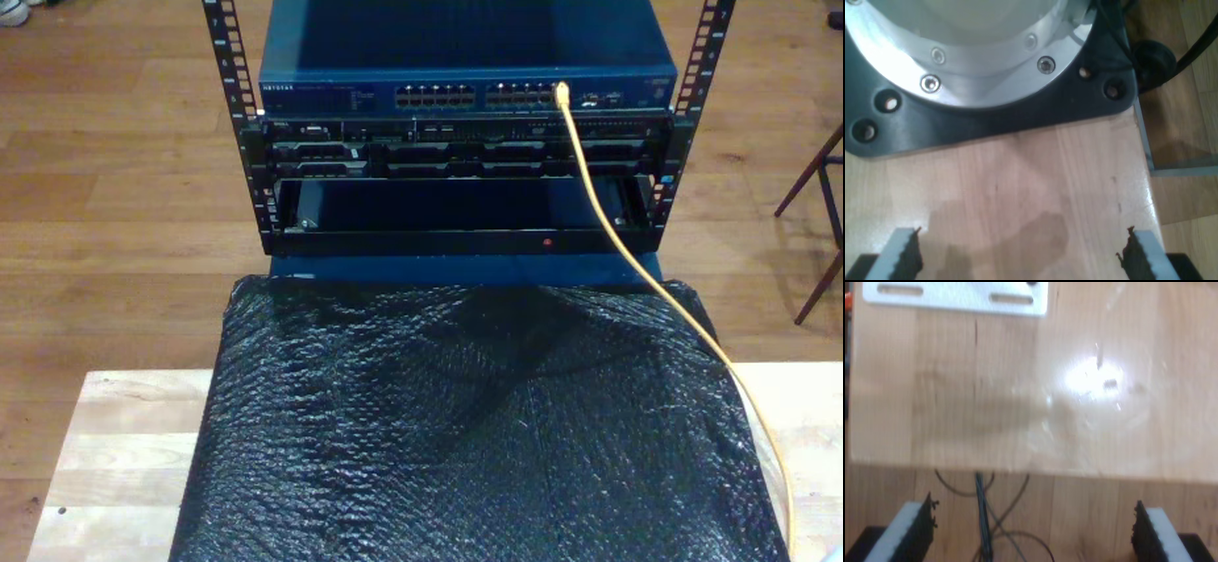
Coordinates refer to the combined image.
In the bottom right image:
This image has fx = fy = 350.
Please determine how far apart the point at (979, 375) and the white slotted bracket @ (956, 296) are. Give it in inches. 2.3 inches
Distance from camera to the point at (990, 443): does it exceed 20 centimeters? Yep
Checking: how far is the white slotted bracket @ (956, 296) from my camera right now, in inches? 10.3 inches
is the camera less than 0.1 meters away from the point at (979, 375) Nope
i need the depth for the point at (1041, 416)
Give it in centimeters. 27.7 centimeters
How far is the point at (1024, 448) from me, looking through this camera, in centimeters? 27.8 centimeters
